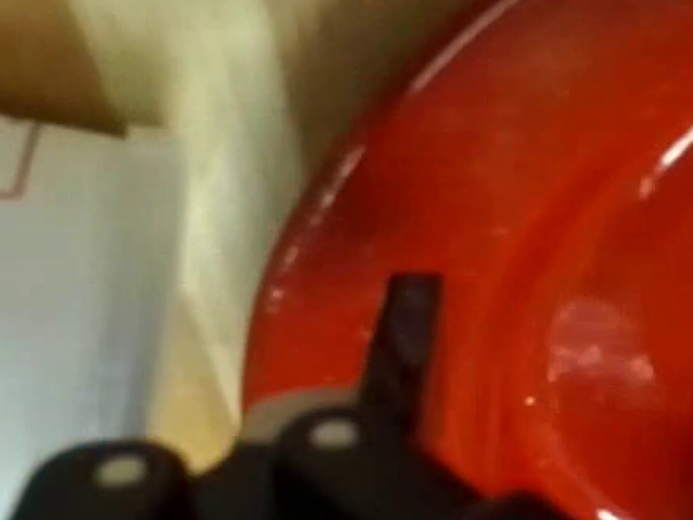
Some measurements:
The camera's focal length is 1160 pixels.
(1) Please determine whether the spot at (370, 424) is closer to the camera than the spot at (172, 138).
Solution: yes
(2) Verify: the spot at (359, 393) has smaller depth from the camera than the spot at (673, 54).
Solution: yes
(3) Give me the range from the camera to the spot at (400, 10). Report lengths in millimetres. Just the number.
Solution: 169
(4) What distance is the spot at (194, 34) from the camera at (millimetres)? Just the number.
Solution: 175
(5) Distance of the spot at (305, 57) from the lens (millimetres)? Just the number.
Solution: 176
